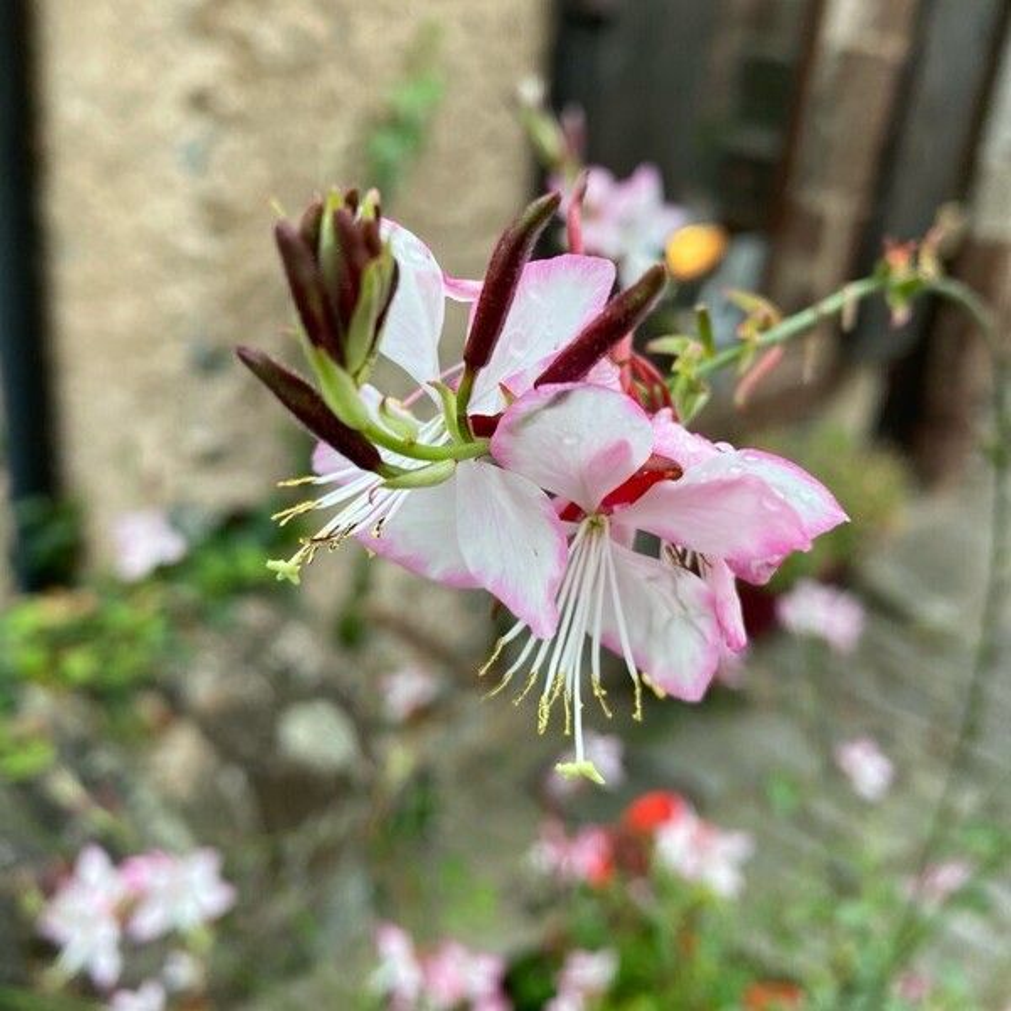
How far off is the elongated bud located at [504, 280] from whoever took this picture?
approximately 16.2 cm
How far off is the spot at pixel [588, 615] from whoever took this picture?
approximately 19.3 cm
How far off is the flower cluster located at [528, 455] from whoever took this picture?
approximately 16.5 cm
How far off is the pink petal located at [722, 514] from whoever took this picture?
approximately 16.8 cm
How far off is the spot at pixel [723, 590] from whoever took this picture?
approximately 17.6 cm
